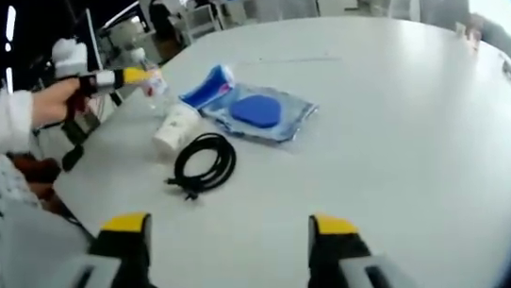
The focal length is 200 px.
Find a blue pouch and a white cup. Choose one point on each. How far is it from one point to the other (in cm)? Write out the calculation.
Blue pouch: at (296, 109), depth: about 32.6 cm
White cup: at (171, 137), depth: about 32.4 cm
Offset in the image plane: about 22.0 cm
Depth offset = 32.6 - 32.4 = 0.2 cm
Total distance = sqrt(offset in the image plane^2 + depth offset^2) = sqrt(22.0^2 + 0.2^2) = 22.0 cm
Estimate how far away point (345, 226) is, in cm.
8.3
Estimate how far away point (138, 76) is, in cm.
33.7
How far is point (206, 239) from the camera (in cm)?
21.2
